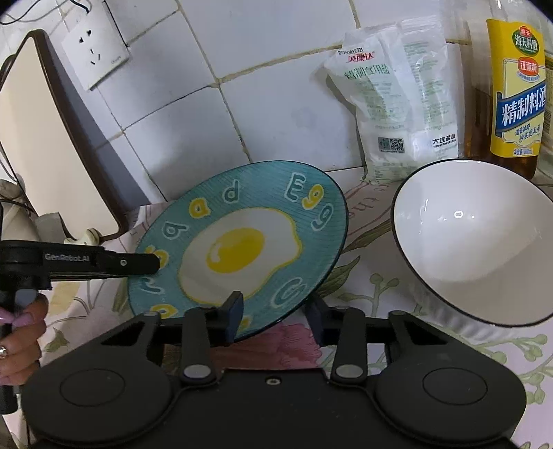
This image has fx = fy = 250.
Question: Which one is closer to the lens, the point at 414,297 or the point at 127,108, in this image?
Answer: point at 414,297

Question: Give me the range from the camera to the point at 266,244. Give it in inches. No need to be exact. Digits only.
Answer: 9

Question: I want the one farther from the camera, the point at 423,295 or the point at 226,173.
Answer: point at 226,173

